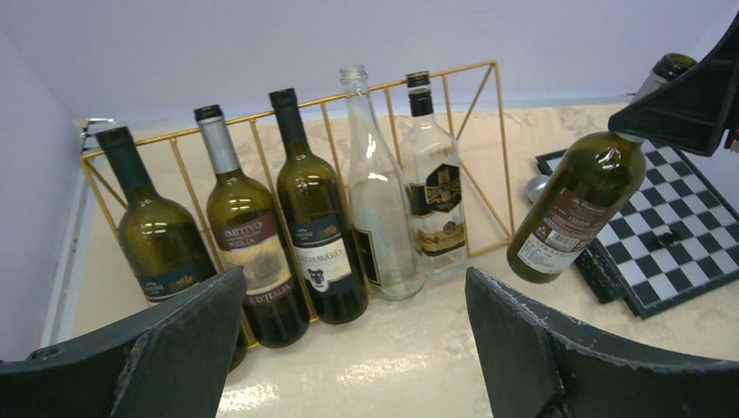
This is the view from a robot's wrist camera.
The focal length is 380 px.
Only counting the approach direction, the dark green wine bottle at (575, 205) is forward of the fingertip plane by 17.0 cm.
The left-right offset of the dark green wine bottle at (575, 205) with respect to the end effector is 20.7 cm right.
